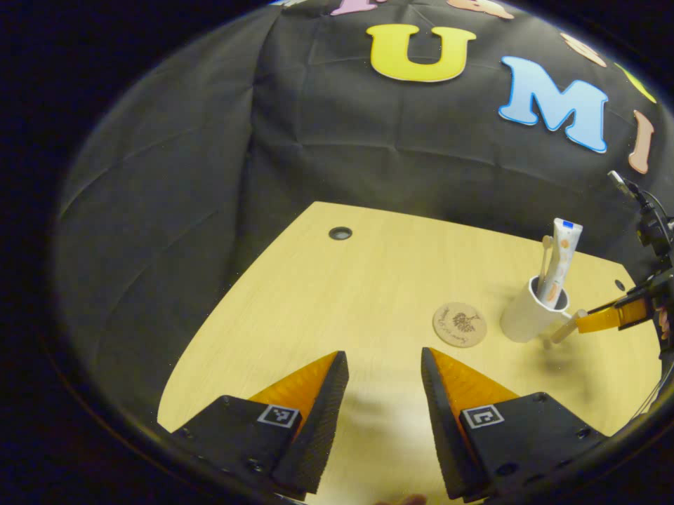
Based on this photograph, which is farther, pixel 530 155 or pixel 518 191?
pixel 518 191

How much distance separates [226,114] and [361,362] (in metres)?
1.015

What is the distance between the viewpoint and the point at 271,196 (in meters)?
0.958

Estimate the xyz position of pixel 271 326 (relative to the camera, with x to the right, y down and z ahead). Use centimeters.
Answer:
(-10.8, 13.0, 32.5)

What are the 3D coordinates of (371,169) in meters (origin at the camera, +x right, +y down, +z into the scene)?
(0.111, -0.333, 0.728)

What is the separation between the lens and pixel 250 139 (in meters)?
0.828

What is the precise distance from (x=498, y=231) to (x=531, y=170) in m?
0.285

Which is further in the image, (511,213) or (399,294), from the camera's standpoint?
(511,213)

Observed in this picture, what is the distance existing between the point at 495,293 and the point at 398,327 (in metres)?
0.210

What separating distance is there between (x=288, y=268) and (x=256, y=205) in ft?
2.287

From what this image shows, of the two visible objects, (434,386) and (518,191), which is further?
(518,191)

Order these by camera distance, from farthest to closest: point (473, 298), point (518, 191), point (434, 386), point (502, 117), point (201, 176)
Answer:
point (201, 176)
point (518, 191)
point (502, 117)
point (473, 298)
point (434, 386)

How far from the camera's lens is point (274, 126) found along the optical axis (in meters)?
0.763

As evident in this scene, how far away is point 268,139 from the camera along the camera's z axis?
0.804m

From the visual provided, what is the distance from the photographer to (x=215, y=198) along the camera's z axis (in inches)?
30.83

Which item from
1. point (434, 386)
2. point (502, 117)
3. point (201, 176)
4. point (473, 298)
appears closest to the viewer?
point (434, 386)

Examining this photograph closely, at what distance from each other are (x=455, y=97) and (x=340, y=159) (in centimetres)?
48.2

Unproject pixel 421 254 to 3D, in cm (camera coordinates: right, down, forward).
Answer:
(17.9, 0.6, 44.8)

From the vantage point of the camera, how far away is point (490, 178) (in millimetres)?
559

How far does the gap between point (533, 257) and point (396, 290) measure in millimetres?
405

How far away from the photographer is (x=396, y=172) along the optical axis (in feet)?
2.292

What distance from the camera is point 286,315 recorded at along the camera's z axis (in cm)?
34.3

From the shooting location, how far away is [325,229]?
0.549 metres
